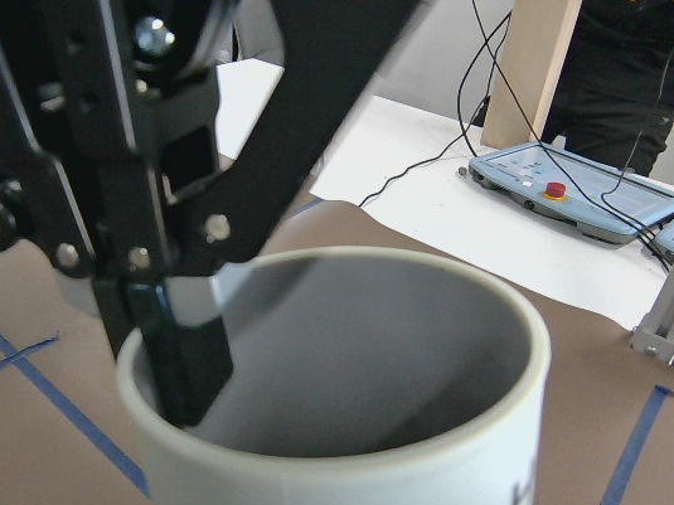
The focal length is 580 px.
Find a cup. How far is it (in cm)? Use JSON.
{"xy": [374, 417], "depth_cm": 16.6}
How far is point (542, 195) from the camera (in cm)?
93.1
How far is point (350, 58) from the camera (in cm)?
8.7
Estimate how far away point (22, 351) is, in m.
0.476
